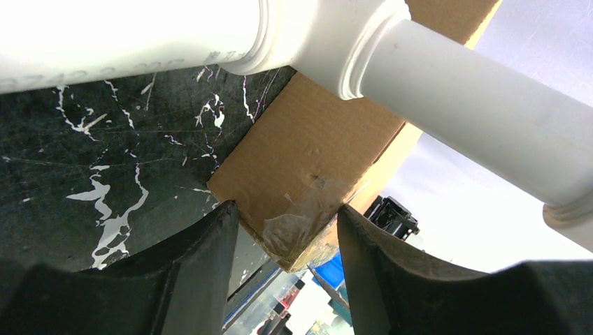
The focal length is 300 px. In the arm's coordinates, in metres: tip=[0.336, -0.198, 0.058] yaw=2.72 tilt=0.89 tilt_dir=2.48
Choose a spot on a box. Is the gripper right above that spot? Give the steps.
Box: pixel (315, 160)
Where the gripper would land: (286, 206)
Error right in the image ≈ 0.024 m
Error up in the image ≈ 0.012 m
Image right, in the arm's axes = (cos(yaw), sin(yaw)) = (cos(2.72), sin(2.72)) = (-0.912, 0.409)
Image up, in the arm's axes = (-sin(yaw), cos(yaw)) = (-0.409, -0.912)
Move = error right · image right + error up · image up = 0.024 · (-0.912, 0.409) + 0.012 · (-0.409, -0.912) = (-0.027, -0.001) m
New position = tip + move = (0.336, -0.198) + (-0.027, -0.001) = (0.309, -0.199) m
Distance to move = √((-0.027)² + (-0.001)²) = 0.027 m
Lined up (within 0.02 m)? 0.027 ≥ 0.02, so no
